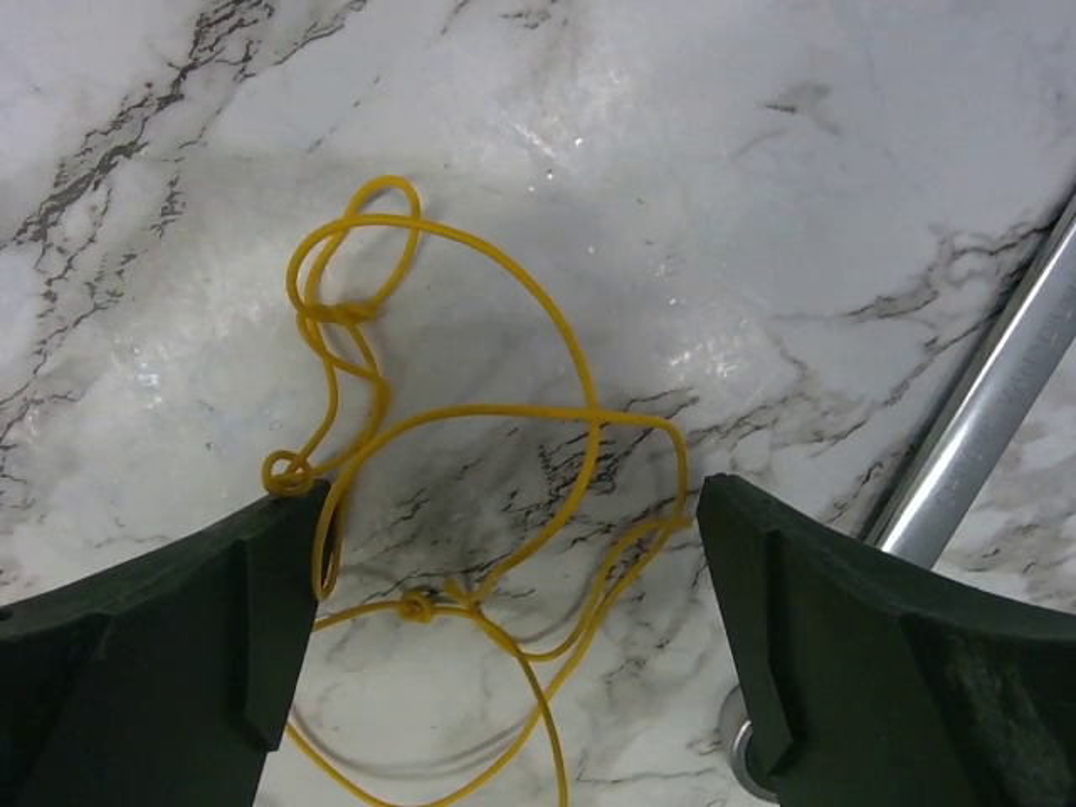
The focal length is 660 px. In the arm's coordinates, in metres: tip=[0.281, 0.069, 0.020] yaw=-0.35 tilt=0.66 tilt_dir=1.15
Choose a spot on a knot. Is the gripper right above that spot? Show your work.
Knot: pixel (293, 479)
Where the gripper would land: (515, 483)
Gap right in the picture: about -0.049 m
Gap up in the picture: about 0.005 m
Picture right, in the arm's axes = (cos(yaw), sin(yaw)) = (cos(-0.35), sin(-0.35)) = (0.939, -0.343)
Picture up, in the arm's axes = (-sin(yaw), cos(yaw)) = (0.343, 0.939)
Move = gap right * picture right + gap up * picture up = -0.049 * (0.939, -0.343) + 0.005 * (0.343, 0.939) = (-0.044, 0.022) m
Target = tip + move = (0.281, 0.069) + (-0.044, 0.022) = (0.237, 0.091) m
Distance to move = sqrt((-0.044)^2 + 0.022^2) = 0.049 m
Lined up (within 0.02 m)? 0.049 >= 0.02, so no
